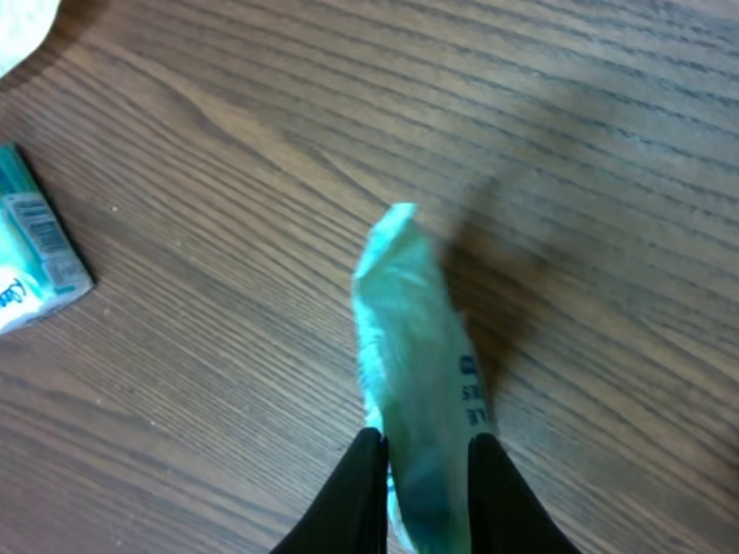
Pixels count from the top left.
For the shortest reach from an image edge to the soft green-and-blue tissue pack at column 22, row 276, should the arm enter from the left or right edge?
left
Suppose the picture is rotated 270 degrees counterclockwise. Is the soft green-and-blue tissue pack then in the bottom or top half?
top
